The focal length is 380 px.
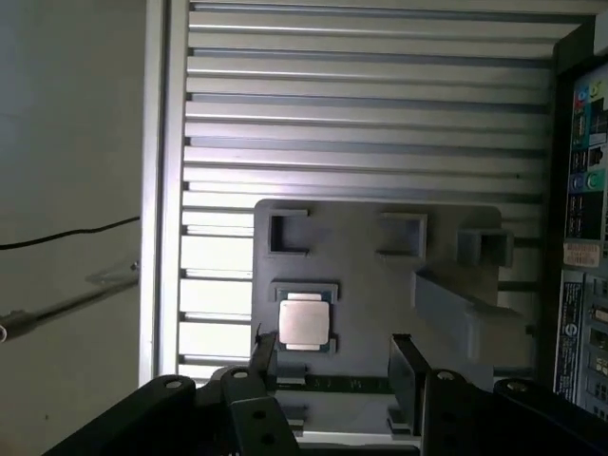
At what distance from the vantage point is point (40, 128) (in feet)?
3.76

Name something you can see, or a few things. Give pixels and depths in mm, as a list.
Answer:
- cpu (304, 322): 318 mm

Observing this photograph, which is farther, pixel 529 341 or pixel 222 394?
pixel 529 341

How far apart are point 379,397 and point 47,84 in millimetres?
1322

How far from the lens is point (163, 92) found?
337mm

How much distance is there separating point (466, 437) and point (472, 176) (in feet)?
0.96

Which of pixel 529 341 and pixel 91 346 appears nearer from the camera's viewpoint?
pixel 529 341

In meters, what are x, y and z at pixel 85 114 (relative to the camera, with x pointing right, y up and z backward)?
(-0.673, 0.363, -1.142)

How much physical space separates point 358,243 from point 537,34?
9.51 inches

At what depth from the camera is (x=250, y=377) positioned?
111 mm

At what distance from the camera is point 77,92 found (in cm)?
113.9

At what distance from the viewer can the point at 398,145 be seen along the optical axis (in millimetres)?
334

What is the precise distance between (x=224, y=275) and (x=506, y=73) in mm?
309

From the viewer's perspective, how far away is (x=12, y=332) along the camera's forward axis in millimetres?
439

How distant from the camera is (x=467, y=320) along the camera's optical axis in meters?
0.20

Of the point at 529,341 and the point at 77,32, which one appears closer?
the point at 529,341

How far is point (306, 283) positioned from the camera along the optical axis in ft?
1.06

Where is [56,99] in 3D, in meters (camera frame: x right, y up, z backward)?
(-0.763, 0.410, -1.141)
